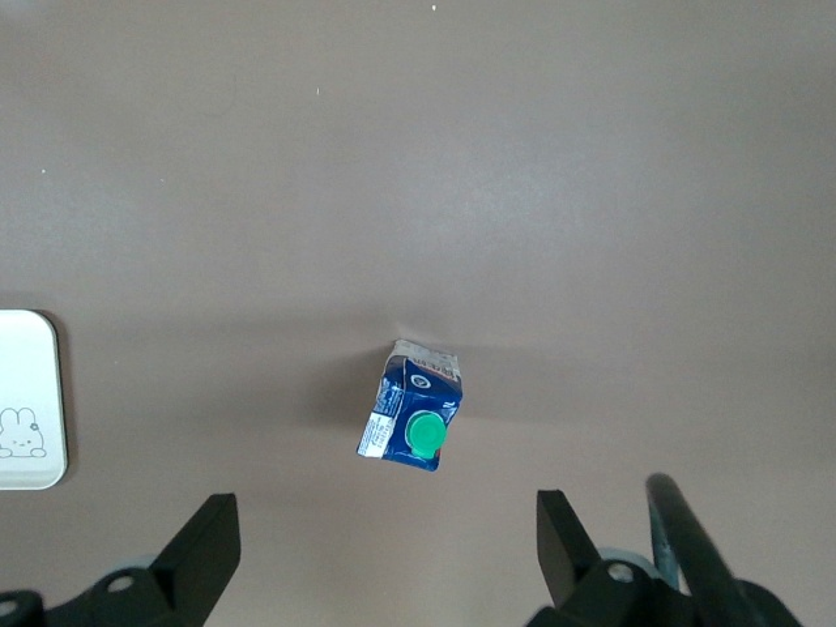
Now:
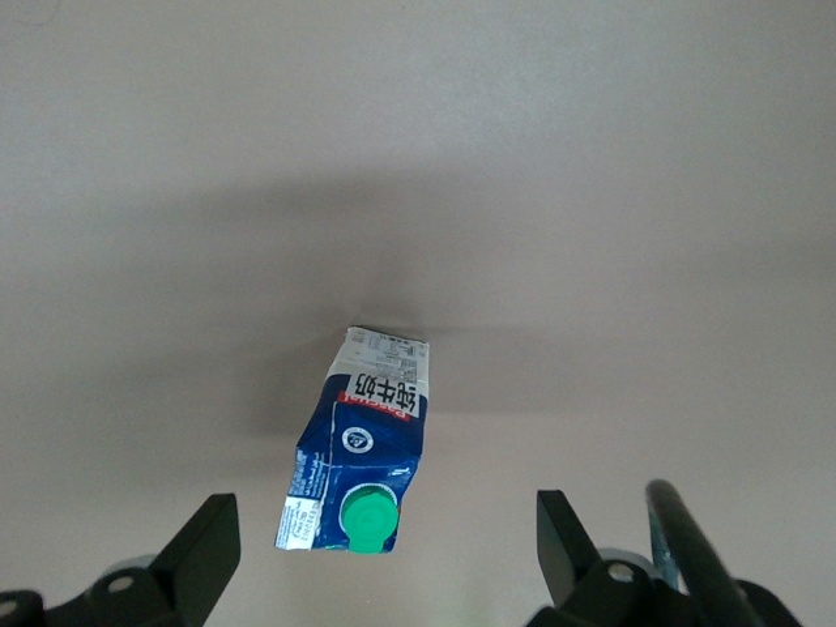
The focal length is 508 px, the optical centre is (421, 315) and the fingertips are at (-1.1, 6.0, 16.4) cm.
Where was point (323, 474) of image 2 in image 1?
[398, 398]
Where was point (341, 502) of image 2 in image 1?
[408, 420]
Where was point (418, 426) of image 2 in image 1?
[458, 385]
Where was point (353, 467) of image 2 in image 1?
[419, 395]
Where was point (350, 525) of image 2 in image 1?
[413, 436]
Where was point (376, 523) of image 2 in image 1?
[431, 436]
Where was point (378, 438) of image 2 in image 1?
[434, 382]
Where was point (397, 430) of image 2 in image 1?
[446, 382]
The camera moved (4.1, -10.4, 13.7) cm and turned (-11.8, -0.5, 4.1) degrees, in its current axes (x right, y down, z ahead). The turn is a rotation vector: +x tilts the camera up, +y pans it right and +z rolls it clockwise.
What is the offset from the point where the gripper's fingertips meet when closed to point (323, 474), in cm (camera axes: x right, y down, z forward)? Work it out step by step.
Match in image 1: (398, 398)
Lens distortion: small
Without the rotation = (398, 398) rotated by (11.8, 0.5, -4.1) degrees = (405, 294)
Shift in y = 294 − 474 = -180 px
Pixels from centre = 294 − 315 = -21 px
Depth = (focal length × move down − pixels from centre × move ahead) / shift = (508 × (-10.4) − (-21) × 13.7) / (-180) = (-5283.2 − (-287.7)) / (-180) = -4995.5 / (-180) = 27.8 cm
Right of the camera = (x − centre x) × depth / focal length = (323 − 421) × 27.8 / 508 = -5.4 cm
Down from the camera = (y − centre y) × depth / focal length = (474 − 315) × 27.8 / 508 = 8.7 cm
From the fingertips = (right, down, depth) − fingertips = (-5.4, 8.7, 27.8) − (-1.1, 6.0, 16.4) = (-4.3, 2.7, 11.4) cm
Would closing now pinch that exact spot? no
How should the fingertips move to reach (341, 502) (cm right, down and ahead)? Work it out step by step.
Match in image 1: (408, 420)
Lens distortion: small
Without the rotation = (408, 420) rotated by (11.8, 0.5, -4.1) degrees = (416, 314)
Shift in y = 314 − 502 = -188 px
Pixels from centre = 314 − 315 = -1 px
Depth = (focal length × move down − pixels from centre × move ahead) / shift = (508 × (-10.4) − (-1) × 13.7) / (-188) = (-5283.2 − (-13.7)) / (-188) = -5269.5 / (-188) = 28.0 cm
Right of the camera = (x − centre x) × depth / focal length = (341 − 421) × 28.0 / 508 = -4.4 cm
Down from the camera = (y − centre y) × depth / focal length = (502 − 315) × 28.0 / 508 = 10.3 cm
From the fingertips = (right, down, depth) − fingertips = (-4.4, 10.3, 28.0) − (-1.1, 6.0, 16.4) = (-3.3, 4.3, 11.6) cm
Would closing now pinch that exact spot? no
